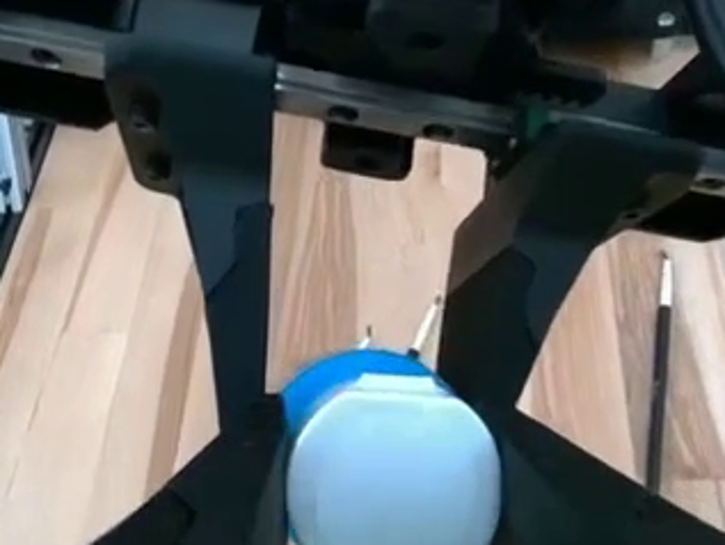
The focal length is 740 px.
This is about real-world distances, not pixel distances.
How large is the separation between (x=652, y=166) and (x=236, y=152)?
0.242ft

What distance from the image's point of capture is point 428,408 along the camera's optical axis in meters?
0.09

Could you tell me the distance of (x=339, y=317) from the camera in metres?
0.41

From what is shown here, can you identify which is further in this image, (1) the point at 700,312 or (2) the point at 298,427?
(1) the point at 700,312

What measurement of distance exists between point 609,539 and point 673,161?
0.09 m

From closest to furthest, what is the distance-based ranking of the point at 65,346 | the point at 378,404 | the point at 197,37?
the point at 378,404
the point at 197,37
the point at 65,346

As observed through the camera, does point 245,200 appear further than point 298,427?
Yes

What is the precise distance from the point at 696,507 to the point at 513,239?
244 mm

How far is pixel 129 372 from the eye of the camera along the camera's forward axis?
0.41m

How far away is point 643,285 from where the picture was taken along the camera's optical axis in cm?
39.1

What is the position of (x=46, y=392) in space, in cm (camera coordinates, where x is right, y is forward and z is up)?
(-17.8, 40.6, -6.8)

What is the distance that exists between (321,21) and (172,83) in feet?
0.11

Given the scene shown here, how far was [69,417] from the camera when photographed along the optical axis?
395 millimetres

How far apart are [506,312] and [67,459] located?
31.7 centimetres

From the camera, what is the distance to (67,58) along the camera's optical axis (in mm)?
146

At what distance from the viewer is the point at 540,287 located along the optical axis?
0.14m

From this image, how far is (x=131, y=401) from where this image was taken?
15.57 inches

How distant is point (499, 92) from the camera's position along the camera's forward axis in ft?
0.51

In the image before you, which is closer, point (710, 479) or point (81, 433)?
point (710, 479)

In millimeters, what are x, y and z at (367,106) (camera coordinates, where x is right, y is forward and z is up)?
(1, 153, 34)

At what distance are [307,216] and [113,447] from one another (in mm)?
173

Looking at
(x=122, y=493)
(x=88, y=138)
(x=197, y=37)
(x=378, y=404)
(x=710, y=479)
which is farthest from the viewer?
(x=88, y=138)

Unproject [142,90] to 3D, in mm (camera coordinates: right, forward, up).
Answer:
(-38, 128, 32)
